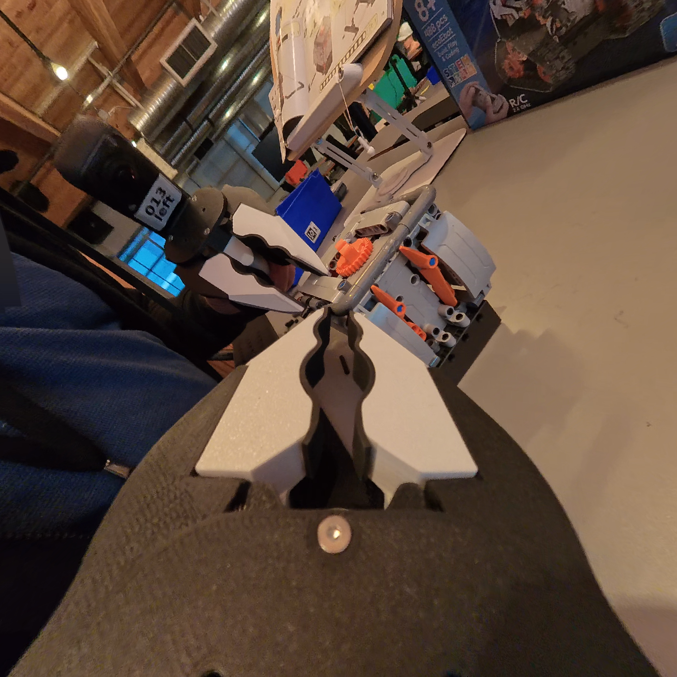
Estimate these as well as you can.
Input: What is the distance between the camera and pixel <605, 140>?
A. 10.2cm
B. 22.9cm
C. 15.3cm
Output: B.
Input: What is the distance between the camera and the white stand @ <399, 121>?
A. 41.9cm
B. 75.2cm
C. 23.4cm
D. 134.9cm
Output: A.
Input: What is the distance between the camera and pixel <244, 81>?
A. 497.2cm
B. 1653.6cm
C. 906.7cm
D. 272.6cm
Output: A.
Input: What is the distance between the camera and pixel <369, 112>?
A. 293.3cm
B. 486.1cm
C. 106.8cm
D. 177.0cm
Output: A.
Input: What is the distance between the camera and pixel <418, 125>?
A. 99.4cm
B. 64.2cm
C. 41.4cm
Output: B.
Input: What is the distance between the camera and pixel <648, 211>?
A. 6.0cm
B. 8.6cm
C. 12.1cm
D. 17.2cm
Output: D.
